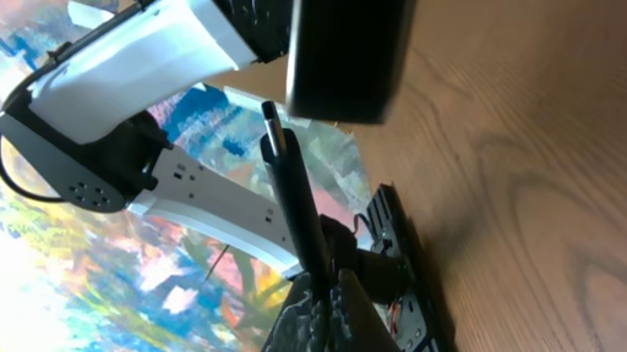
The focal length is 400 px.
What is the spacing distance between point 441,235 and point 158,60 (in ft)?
1.260

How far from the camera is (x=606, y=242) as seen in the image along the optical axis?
0.968 feet

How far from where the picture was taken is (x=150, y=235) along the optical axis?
1.205 m

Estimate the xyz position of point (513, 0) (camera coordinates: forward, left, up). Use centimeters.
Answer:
(49.8, -25.8, 22.6)

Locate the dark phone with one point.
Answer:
(348, 26)

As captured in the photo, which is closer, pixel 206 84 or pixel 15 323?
pixel 206 84

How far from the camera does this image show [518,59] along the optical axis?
45.3 cm

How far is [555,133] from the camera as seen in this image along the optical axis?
37.1 centimetres

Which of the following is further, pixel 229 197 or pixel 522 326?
pixel 229 197

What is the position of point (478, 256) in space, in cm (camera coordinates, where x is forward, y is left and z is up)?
(42.6, -17.6, -8.5)

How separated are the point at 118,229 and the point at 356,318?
1269 mm

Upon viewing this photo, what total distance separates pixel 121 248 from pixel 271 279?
0.474 meters

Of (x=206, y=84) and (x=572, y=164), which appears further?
(x=206, y=84)

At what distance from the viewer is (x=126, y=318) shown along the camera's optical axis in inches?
54.95

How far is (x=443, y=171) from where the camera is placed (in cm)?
54.2

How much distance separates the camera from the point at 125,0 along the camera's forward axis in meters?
0.855

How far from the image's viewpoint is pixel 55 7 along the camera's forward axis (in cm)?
86.3

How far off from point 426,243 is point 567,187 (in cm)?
21.7
